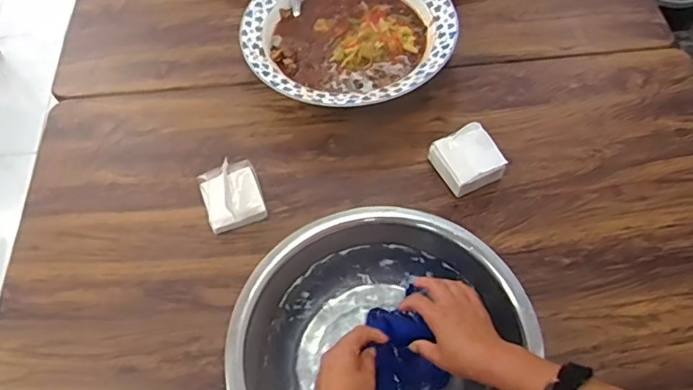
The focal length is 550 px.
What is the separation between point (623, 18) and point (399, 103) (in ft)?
1.56

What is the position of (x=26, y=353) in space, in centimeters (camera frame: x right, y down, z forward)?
(-45.2, 22.4, 77.9)

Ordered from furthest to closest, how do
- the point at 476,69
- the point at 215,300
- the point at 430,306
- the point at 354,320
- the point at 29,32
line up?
1. the point at 29,32
2. the point at 476,69
3. the point at 215,300
4. the point at 354,320
5. the point at 430,306

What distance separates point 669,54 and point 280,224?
0.76 m

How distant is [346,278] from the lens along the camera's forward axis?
76.6 cm

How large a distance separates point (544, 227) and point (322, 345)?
38.8 centimetres

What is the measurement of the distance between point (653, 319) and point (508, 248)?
0.21 m

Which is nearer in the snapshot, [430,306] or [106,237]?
[430,306]

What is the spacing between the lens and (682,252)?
818mm

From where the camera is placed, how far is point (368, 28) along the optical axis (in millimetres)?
998

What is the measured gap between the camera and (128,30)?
111.5 cm

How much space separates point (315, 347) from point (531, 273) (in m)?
0.34

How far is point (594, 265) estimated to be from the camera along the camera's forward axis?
2.672 feet

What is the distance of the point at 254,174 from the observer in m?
0.89

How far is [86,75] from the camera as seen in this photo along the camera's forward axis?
3.443 feet

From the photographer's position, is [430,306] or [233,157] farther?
[233,157]

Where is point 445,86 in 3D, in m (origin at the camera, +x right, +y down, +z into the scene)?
(0.178, -0.195, 0.994)

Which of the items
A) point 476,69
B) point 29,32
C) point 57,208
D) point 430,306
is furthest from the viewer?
point 29,32

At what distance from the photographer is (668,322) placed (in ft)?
2.50

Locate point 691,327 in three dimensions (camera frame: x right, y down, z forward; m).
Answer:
(0.472, 0.181, 0.756)

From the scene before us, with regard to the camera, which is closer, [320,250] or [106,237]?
[320,250]

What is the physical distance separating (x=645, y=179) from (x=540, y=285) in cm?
26.8

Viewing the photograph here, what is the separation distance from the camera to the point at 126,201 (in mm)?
898
